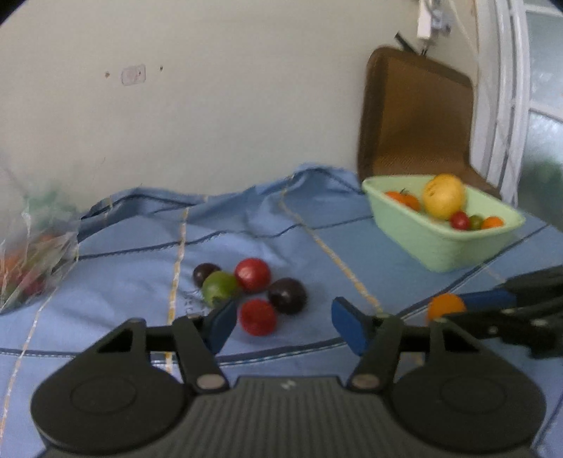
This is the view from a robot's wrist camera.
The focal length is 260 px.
Operator: Which way should a wrist camera swing, left or right, to re-center its view from the green fruit @ 220,286 to the yellow fruit @ 444,191?
1: right
2: left
Robot: 1
Operator: A rope from the camera is just long enough to reach the small red fruit @ 253,274. Would it reach the yellow fruit @ 444,191 too?
1: no
2: yes
Robot: 1
Operator: To wedge a folded napkin into the gap between the green fruit @ 220,286 and the yellow fruit @ 444,191, which side of the yellow fruit @ 444,191 should it go against, from the camera's view: left or right?
1: left
2: right
Robot: 1
Operator: Someone says the small red fruit @ 253,274 is farther from the camera than the yellow fruit @ 444,191. Are they right?
1: no
2: yes
Robot: 1
Operator: Scrolling through this picture from its upper end, which of the yellow fruit @ 444,191 or the green fruit @ 220,286 do you come across first?
1: the green fruit
2: the yellow fruit
Robot: 2
